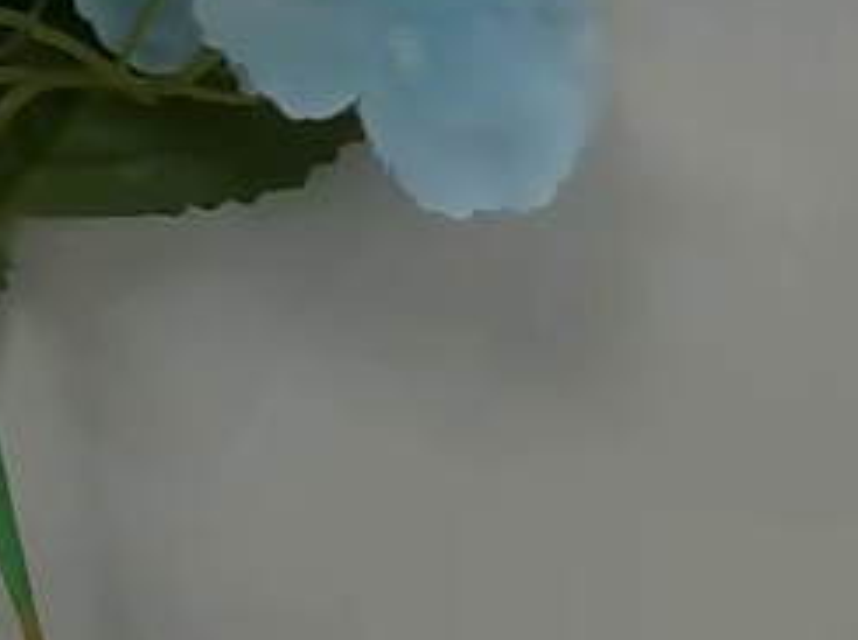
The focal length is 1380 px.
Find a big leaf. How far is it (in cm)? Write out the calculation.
Location: (96, 152)
Edge pixels: (5, 152), (337, 152)
Span in pixels = 337 − 5 = 332 px
True span ≈ 5.2 cm
Distance = focal length × true span / span in pixels = 1380 × 5.2 / 332 = 21.6 cm
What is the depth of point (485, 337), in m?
0.214
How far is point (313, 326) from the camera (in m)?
0.221
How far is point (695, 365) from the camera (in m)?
0.207
